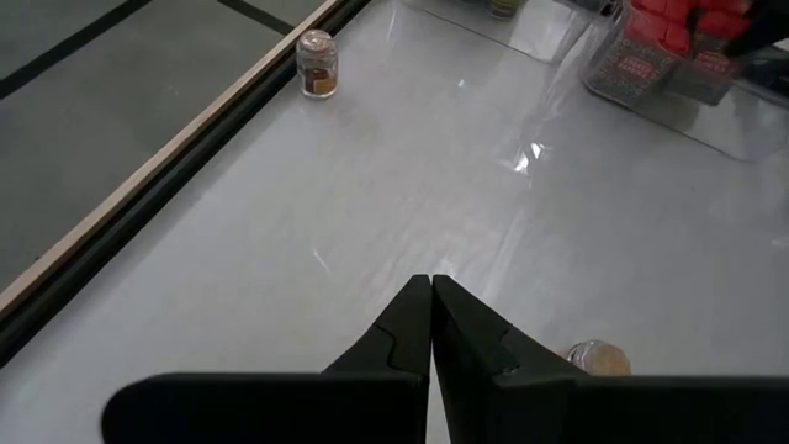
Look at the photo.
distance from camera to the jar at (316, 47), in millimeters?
378
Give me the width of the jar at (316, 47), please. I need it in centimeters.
4
